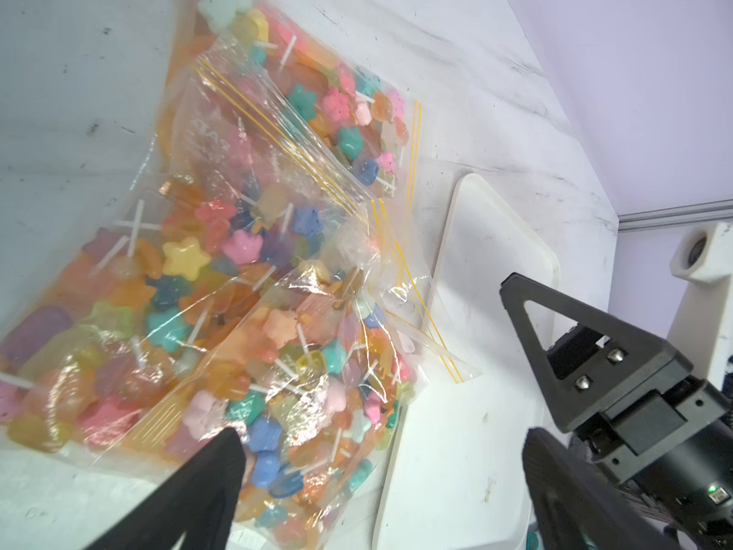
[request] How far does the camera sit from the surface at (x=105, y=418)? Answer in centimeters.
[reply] Estimated at 16.3 cm.
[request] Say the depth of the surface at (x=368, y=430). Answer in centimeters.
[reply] Somewhere near 24.3 cm.
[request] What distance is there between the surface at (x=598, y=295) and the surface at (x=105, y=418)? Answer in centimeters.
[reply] Somewhere around 74.8 cm.
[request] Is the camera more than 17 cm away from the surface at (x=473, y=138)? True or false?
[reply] true
